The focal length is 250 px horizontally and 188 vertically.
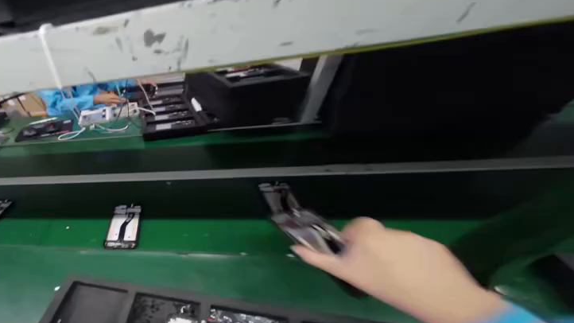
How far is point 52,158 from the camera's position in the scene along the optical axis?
0.85m

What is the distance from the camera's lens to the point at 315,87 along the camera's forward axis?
987 millimetres

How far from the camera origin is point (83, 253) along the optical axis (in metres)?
0.37

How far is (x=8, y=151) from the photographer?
2.479ft

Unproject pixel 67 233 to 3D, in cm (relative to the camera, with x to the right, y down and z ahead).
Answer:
(-43.5, 19.5, 41.6)

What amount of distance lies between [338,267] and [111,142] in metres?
0.87

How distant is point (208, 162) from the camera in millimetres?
1227

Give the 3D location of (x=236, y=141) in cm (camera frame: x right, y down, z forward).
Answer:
(-15.9, -11.1, 105.7)

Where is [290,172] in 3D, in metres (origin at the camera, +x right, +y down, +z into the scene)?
(0.015, 0.036, 0.799)

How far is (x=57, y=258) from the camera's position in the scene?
1.107ft

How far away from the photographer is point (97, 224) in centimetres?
48.3

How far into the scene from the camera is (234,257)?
477 millimetres

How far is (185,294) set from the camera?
1.149 feet
